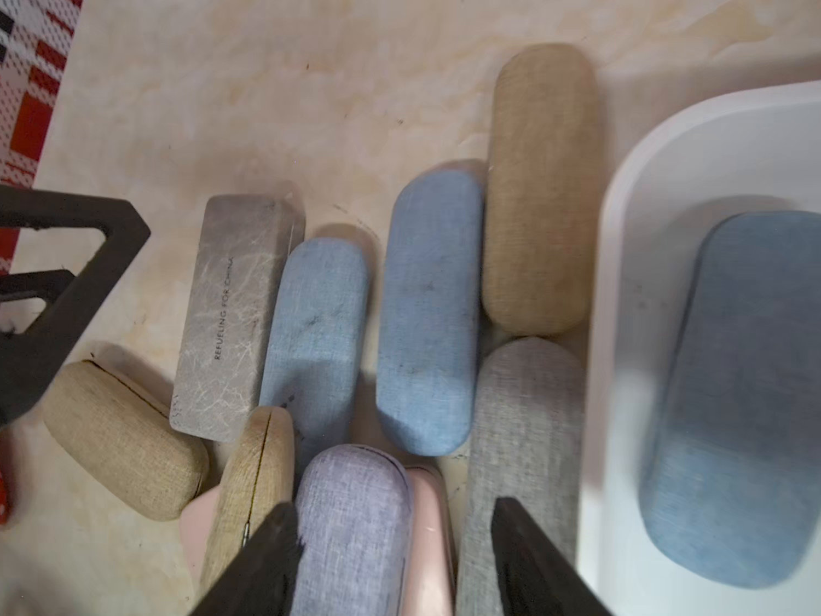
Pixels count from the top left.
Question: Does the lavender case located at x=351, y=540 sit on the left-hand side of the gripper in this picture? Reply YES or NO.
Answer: YES

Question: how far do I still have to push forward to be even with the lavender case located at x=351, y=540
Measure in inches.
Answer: 2.1 in

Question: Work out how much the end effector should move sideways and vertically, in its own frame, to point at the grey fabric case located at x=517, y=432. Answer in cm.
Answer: right 6.5 cm; down 4.4 cm

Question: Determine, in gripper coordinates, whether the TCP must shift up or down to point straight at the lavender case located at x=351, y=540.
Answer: down

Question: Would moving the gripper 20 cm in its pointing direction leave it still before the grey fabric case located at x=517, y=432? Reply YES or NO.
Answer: NO

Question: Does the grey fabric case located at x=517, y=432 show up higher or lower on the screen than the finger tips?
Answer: higher

